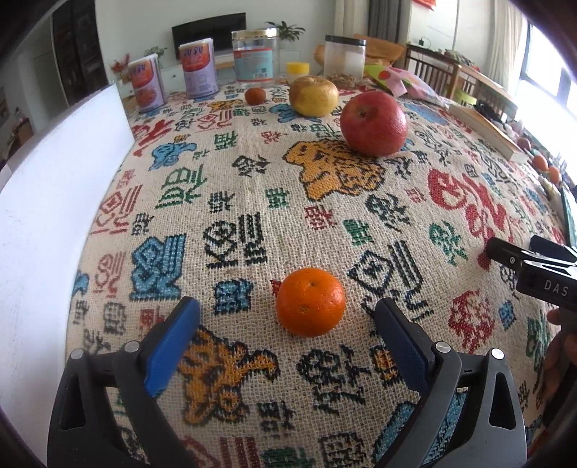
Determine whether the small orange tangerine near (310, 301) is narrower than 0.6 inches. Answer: no
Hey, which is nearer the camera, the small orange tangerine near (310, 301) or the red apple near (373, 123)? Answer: small orange tangerine
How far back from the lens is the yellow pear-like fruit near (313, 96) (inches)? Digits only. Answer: 9.0
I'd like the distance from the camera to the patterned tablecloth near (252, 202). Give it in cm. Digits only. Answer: 16.2
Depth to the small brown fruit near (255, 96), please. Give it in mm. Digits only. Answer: 281
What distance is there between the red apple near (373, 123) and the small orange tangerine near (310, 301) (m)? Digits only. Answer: 0.160
